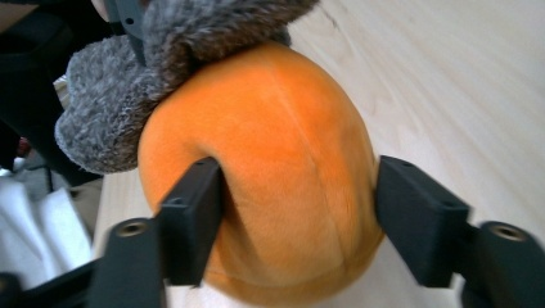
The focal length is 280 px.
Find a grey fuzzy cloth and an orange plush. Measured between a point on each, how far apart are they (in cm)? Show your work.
Grey fuzzy cloth: pixel (196, 30), depth ≈ 9.7 cm
Orange plush: pixel (260, 113), depth ≈ 9.9 cm
Gap in the image plane ≈ 3.7 cm
Depth gap = 9.9 - 9.7 = 0.2 cm
Total distance = sqrt(gap in the image plane^2 + depth gap^2) = sqrt(3.7^2 + 0.2^2) = 3.7 cm
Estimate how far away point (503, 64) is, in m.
0.255
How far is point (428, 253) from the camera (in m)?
0.069
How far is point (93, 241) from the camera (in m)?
0.286
